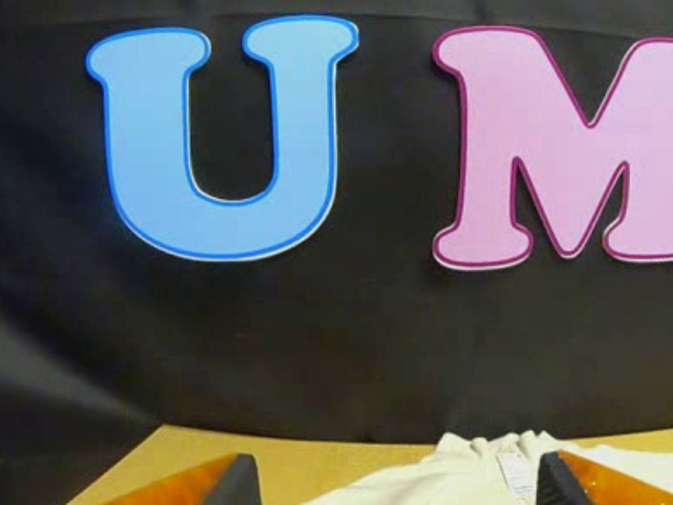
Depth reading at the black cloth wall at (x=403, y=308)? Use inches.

26.4 inches

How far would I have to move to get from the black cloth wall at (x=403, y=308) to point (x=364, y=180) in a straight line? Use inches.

7.3 inches

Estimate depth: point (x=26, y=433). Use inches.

29.4 inches

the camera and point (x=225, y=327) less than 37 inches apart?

Yes

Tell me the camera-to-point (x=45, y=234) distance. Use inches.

27.4 inches

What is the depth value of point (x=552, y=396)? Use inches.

27.4 inches

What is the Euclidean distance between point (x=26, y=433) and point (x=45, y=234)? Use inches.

14.5 inches

